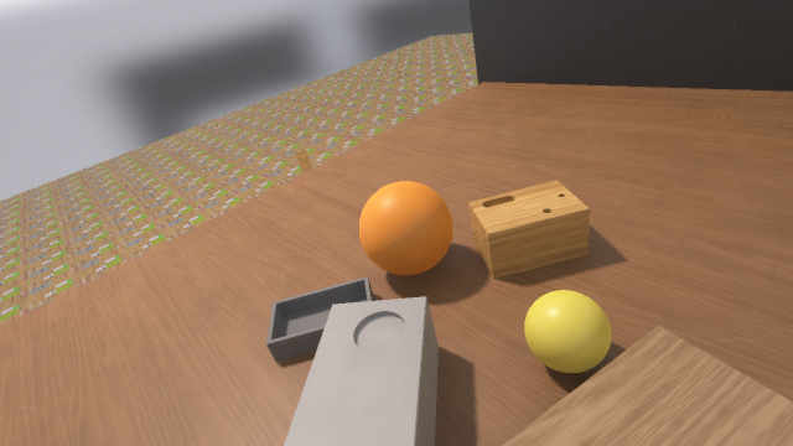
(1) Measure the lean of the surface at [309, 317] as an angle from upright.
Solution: 89°
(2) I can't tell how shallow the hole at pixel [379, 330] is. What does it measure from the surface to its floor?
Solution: 0.3 centimetres
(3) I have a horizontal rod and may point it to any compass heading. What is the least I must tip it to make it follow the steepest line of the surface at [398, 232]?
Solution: 61°
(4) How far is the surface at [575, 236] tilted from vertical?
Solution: 0°
